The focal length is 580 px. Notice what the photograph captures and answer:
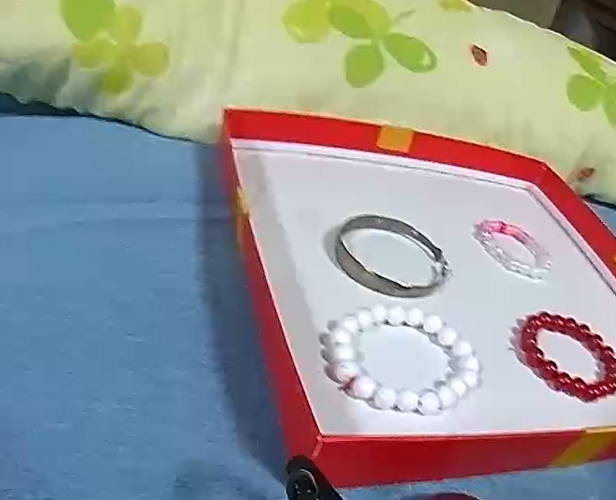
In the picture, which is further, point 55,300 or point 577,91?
point 577,91

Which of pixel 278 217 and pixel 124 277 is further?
pixel 278 217

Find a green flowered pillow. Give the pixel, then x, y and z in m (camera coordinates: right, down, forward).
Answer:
(286,27), at (-0.017, -0.168, 0.408)

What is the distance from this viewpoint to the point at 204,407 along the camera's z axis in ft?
0.684

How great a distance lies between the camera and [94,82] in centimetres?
36.9

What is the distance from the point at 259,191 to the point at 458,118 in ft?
0.622

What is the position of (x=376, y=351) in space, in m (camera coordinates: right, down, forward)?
(0.030, 0.045, 0.250)

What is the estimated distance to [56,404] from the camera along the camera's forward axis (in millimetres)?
193

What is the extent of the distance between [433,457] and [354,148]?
0.265 meters

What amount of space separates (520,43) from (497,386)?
350 mm

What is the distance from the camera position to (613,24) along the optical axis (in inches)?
36.94

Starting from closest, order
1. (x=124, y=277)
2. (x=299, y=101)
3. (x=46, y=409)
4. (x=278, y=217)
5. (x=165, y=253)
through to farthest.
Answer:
(x=46, y=409) → (x=124, y=277) → (x=165, y=253) → (x=278, y=217) → (x=299, y=101)

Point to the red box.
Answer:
[510, 456]

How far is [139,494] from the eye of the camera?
0.561ft

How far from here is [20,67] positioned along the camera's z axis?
0.350 m

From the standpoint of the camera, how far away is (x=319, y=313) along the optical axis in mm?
263

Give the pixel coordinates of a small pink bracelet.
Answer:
(512,247)

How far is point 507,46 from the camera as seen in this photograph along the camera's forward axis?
0.464 meters

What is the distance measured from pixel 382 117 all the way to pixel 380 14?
89 mm

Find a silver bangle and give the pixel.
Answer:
(388, 257)

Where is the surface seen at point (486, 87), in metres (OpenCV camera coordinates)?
(0.142, -0.139, 0.446)
